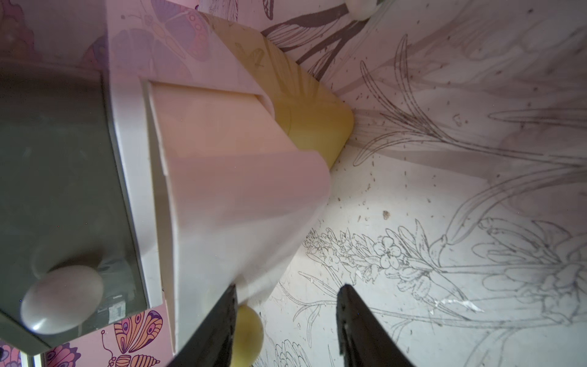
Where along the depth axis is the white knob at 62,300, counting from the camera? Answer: 9.7 centimeters
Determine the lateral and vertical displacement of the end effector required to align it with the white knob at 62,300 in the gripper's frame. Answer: 10.8 centimeters to the left, 0.3 centimeters down
